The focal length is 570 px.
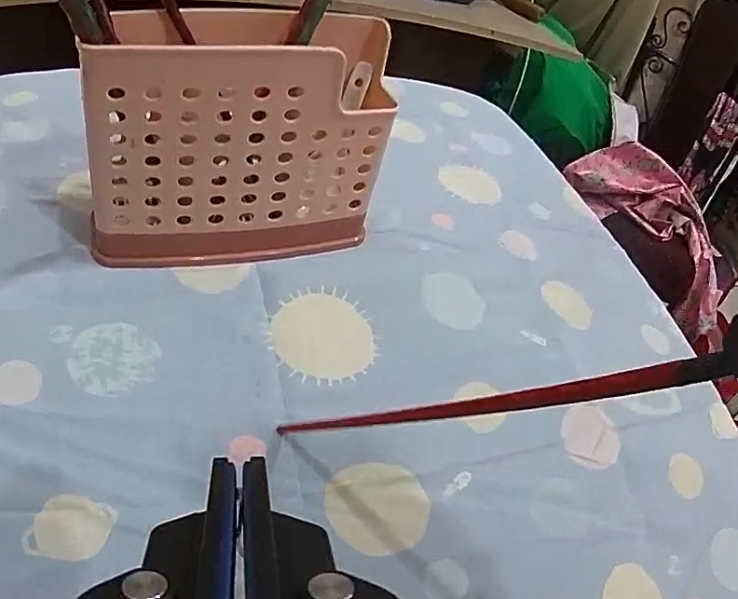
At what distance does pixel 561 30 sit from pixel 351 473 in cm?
131.2

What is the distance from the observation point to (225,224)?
33.9 centimetres

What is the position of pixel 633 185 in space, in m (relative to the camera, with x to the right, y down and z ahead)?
(0.588, -0.245, 1.147)

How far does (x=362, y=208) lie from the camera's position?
1.267 feet

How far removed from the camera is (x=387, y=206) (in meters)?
0.44

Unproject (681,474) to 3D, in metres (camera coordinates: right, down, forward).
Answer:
(0.221, 0.113, 0.339)

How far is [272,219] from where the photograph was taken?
35.1 cm

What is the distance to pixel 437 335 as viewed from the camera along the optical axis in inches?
14.11

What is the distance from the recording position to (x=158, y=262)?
1.104ft

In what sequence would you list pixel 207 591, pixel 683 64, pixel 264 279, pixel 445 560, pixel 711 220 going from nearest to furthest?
pixel 207 591
pixel 445 560
pixel 264 279
pixel 683 64
pixel 711 220

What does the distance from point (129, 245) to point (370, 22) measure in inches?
8.27

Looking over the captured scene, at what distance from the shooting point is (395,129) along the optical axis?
1.767 ft

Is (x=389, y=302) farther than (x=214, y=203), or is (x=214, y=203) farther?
(x=389, y=302)

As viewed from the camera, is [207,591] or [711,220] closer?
[207,591]

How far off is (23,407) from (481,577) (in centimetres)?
24.6

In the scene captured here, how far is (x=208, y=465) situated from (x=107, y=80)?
19.7 centimetres

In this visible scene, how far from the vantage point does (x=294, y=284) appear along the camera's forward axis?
356 millimetres

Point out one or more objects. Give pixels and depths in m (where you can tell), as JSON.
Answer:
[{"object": "red chopstick", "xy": [490, 405]}, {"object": "pink perforated utensil holder", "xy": [234, 144], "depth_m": 0.299}]
